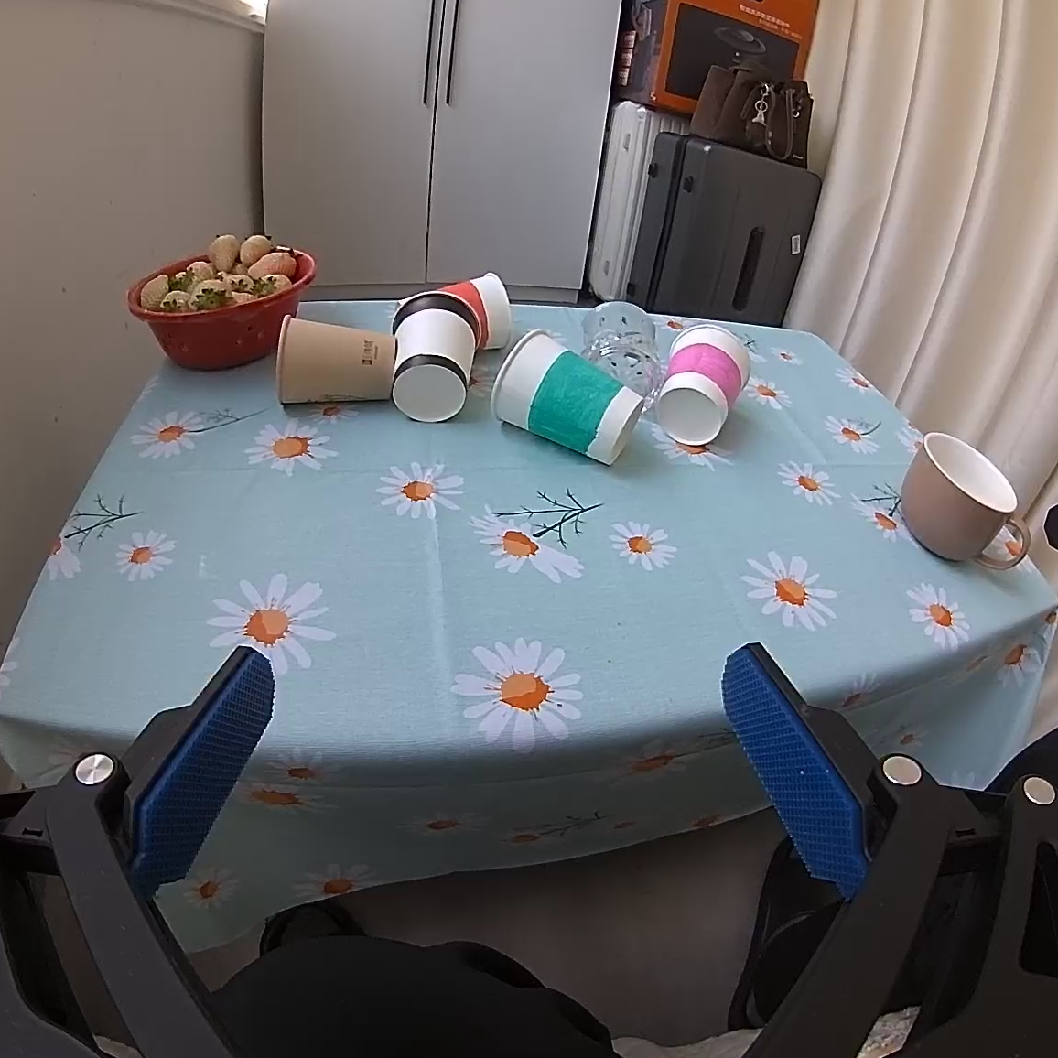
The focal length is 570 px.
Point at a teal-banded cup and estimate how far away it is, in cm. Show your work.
Position in the image: (553, 393)
Edges: (503, 363), (626, 442)
Size in the image = √((626 - 503)² + (442 - 363)²) = 146 px
Physical size ≈ 10.1 cm
Distance = focal length · physical size / size in the image = 570 · 10.1 / 146 = 39.4 cm
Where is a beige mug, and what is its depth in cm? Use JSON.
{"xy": [959, 500], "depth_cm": 32.0}
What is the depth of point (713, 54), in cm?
105.4
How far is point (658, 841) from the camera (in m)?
0.565
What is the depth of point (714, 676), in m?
0.274
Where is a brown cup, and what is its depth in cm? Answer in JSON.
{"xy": [324, 363], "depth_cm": 39.7}
